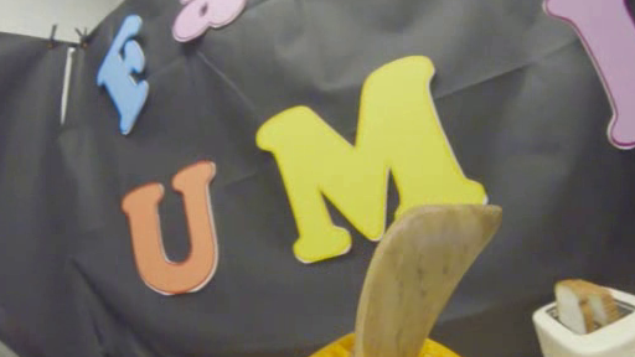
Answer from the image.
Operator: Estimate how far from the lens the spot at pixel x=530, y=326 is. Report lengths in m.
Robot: approximately 0.55 metres
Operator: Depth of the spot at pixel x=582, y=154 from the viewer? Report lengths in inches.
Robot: approximately 20 inches
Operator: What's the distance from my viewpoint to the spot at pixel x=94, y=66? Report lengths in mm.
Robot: approximately 1157 millimetres
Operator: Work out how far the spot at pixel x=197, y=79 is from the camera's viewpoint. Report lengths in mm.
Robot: approximately 900 millimetres
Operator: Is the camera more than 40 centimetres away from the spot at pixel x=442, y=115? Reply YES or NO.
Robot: YES
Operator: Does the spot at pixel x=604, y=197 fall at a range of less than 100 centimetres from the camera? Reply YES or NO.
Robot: YES
